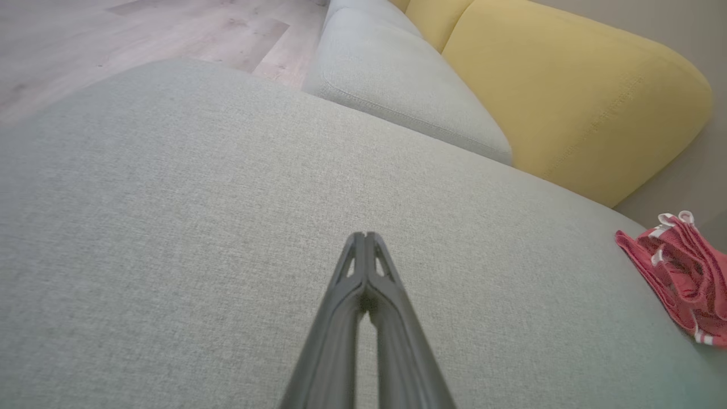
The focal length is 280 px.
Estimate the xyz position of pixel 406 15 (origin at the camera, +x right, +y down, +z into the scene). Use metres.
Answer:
(0.362, -1.675, 2.270)

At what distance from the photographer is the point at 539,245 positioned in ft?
1.081

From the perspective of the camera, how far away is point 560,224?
0.390 metres

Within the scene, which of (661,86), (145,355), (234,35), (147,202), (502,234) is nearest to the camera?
(145,355)

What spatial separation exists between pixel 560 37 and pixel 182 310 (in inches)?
41.12

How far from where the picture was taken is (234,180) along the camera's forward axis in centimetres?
24.0

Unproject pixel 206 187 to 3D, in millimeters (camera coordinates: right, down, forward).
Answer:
(-128, -23, 225)

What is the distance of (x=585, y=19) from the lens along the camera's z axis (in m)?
0.749

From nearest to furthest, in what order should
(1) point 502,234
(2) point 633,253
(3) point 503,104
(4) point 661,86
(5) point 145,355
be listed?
(5) point 145,355 → (1) point 502,234 → (2) point 633,253 → (4) point 661,86 → (3) point 503,104

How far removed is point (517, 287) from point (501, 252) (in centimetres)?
4.1

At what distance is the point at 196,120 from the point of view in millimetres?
284

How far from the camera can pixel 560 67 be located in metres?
0.716

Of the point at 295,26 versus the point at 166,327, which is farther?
the point at 295,26

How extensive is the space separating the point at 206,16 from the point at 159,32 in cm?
48.5

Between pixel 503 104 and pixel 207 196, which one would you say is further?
pixel 503 104

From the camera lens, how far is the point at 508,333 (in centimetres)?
23.3

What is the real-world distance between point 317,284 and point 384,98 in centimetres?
52.8

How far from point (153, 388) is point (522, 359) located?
0.255m

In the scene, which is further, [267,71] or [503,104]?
[267,71]

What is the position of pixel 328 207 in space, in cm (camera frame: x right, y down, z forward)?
(-3.2, -0.9, 25.5)

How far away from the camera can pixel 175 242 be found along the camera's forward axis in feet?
0.615

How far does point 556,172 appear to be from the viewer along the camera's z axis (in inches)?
27.35

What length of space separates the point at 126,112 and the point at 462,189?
377mm
